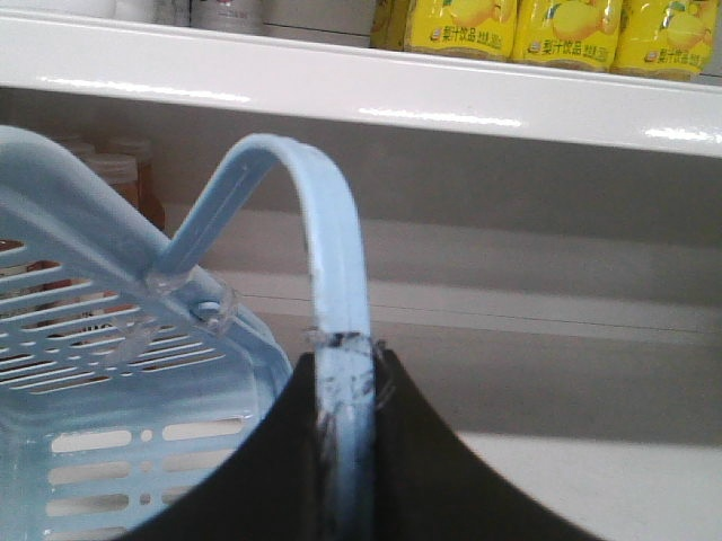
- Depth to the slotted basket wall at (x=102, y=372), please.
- Approximately 11.1 in.
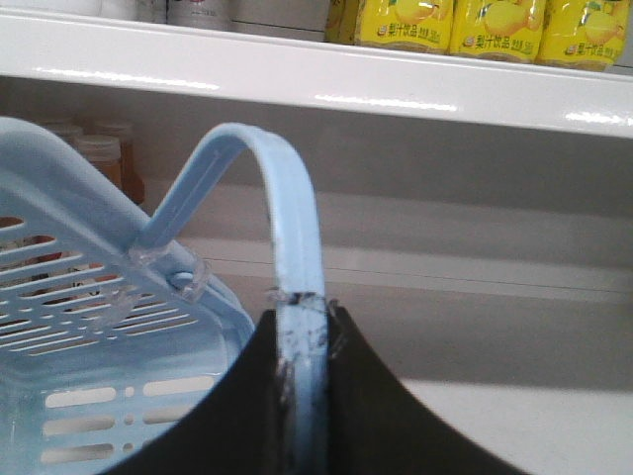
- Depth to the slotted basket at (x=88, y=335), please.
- Approximately 11.7 in.
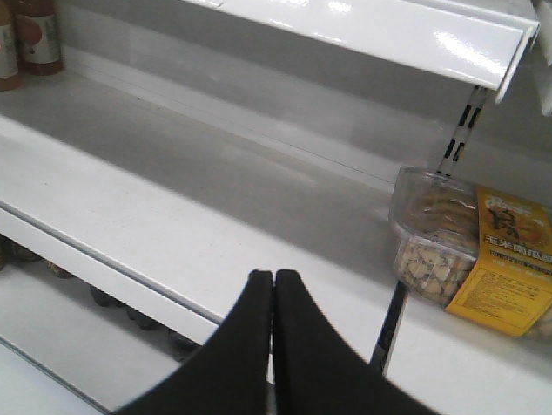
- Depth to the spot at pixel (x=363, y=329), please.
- Approximately 16.8 in.
